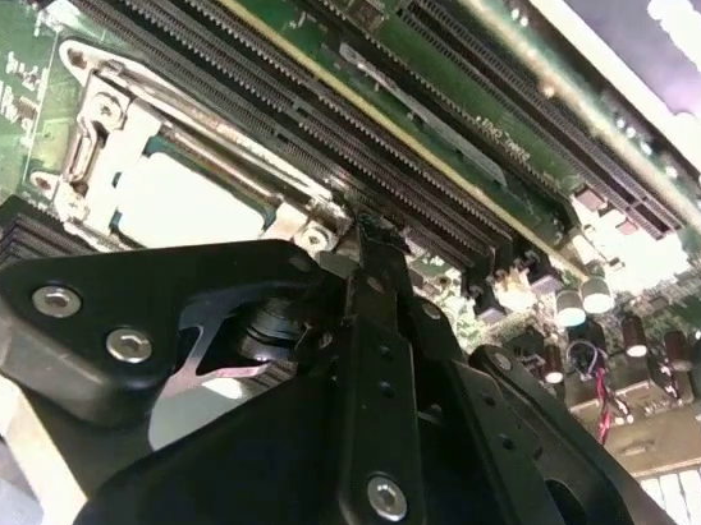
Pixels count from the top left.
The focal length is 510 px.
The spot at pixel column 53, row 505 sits 6.4 cm from the camera.
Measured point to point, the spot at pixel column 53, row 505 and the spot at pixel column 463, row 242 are 12.2 cm apart.
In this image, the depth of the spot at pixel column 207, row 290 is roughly 8.9 cm.
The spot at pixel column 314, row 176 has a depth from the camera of 14.7 cm.
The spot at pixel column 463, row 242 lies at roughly 15.4 cm from the camera.
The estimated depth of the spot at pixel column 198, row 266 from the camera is 9.3 cm.
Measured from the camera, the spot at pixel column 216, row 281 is 9.2 cm away.
